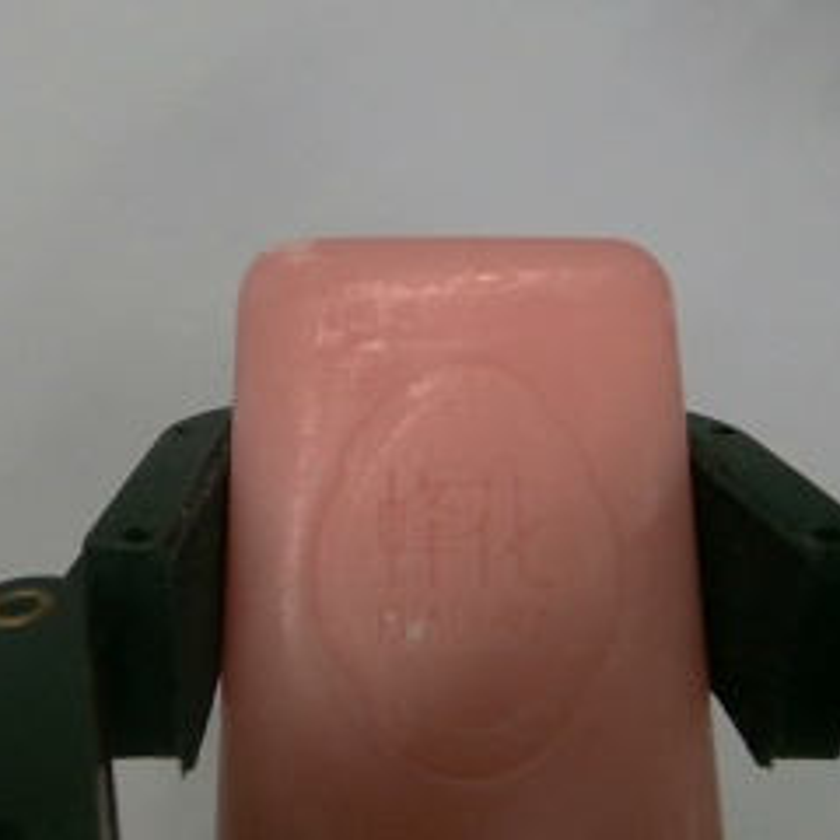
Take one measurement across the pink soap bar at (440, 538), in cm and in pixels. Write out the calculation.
Actual size ≈ 4.9 cm
Edge pixels: (232, 538), (691, 538)
Apparent size = 691 - 232 = 459 px
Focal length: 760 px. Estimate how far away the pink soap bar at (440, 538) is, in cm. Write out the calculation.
Distance = focal length * actual size / apparent size = 760 * 4.9 / 459 = 8.1 cm
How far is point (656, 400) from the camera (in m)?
0.083
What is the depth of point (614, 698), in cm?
7.6
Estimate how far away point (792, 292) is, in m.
0.187
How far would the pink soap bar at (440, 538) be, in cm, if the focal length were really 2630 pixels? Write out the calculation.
Distance = focal length * actual size / apparent size = 2630 * 4.9 / 459 = 28.1 cm
